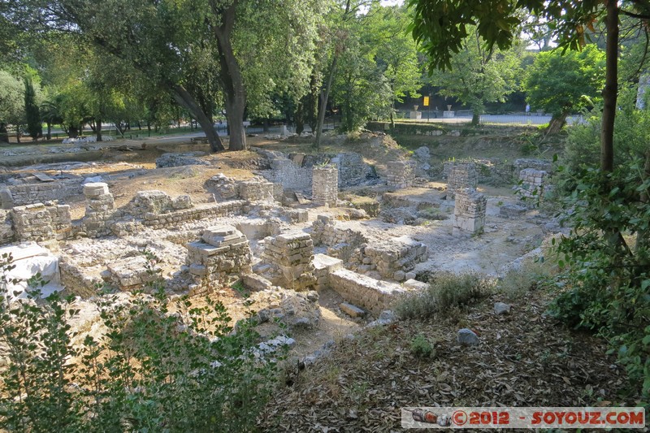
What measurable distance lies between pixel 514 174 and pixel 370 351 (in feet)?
70.9

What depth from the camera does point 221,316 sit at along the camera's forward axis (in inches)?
130

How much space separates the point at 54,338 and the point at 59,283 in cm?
812

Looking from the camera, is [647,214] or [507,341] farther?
[507,341]

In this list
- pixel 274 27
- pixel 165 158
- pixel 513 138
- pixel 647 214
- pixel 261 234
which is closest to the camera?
pixel 647 214

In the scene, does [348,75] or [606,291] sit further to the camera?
[348,75]

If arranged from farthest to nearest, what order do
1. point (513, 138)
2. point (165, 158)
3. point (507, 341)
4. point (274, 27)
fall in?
point (513, 138) > point (165, 158) > point (274, 27) > point (507, 341)

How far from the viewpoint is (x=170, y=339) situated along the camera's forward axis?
3.20m

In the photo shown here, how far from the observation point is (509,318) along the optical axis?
4.91 m

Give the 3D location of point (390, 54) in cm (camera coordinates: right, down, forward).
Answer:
(484, -1197, 3269)

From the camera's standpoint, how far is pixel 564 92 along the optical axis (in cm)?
2480

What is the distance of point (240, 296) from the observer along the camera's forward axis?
8.88 metres

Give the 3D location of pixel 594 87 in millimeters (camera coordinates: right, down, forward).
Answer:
(14731, -7065, 24141)

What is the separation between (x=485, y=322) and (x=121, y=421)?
367cm

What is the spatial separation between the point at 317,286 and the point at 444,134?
25.3 m

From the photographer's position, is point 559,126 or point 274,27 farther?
point 559,126

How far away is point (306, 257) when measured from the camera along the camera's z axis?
9781 millimetres

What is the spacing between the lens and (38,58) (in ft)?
66.8

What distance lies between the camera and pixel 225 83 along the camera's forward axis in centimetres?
2283

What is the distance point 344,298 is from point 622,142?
32.1 feet

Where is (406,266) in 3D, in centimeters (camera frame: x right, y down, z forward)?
(199, 123, 1076)

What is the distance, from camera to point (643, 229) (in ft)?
9.82

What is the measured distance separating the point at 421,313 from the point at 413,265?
5.49 m
